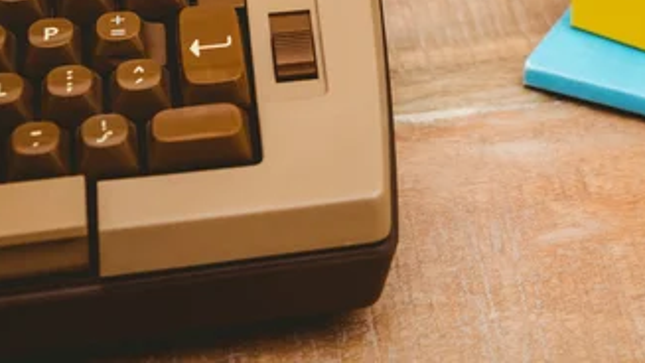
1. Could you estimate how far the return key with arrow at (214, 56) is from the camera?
650 millimetres
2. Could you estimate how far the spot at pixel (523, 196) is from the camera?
721 millimetres
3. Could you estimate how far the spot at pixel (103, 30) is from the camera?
654 millimetres
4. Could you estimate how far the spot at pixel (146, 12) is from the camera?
668 millimetres
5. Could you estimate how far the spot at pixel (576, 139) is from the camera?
748 millimetres
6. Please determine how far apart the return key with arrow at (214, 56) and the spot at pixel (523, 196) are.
127 millimetres
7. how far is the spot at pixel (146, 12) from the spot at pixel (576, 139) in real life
162 millimetres
